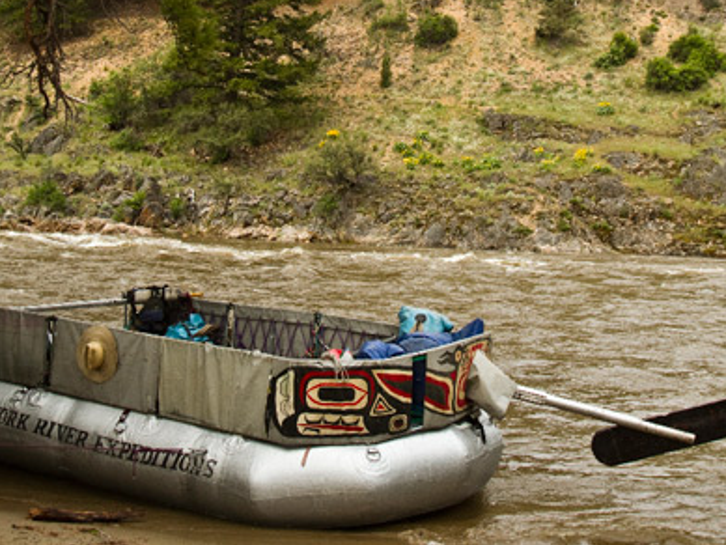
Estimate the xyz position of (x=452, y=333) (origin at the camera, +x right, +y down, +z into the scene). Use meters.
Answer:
(0.89, 0.61, 9.15)

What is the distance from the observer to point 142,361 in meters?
8.38

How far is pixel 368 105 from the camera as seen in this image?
53683 mm

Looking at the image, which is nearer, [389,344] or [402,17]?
[389,344]

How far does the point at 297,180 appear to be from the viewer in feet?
152

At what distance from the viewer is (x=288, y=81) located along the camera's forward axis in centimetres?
5220

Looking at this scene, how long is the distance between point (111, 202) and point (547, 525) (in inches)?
1546

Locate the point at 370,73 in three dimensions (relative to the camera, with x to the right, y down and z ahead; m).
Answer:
(0.45, -12.72, 57.82)

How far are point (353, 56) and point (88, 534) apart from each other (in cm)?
5507

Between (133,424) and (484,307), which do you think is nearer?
(133,424)

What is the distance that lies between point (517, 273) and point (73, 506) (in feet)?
74.9

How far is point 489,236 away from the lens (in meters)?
39.5

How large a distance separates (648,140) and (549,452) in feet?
124

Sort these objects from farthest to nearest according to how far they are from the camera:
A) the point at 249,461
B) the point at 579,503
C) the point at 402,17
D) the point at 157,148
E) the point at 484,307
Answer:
the point at 402,17 > the point at 157,148 > the point at 484,307 > the point at 579,503 > the point at 249,461

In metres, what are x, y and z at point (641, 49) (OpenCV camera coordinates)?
(16.82, -13.54, 55.85)

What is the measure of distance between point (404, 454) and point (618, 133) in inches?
1650

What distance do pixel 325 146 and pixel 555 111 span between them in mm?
13168

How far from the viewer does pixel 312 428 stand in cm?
772

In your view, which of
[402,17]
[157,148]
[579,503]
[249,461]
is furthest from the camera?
[402,17]

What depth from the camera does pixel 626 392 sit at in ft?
45.3

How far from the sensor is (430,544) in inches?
302

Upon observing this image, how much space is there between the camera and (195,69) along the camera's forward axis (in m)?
50.7
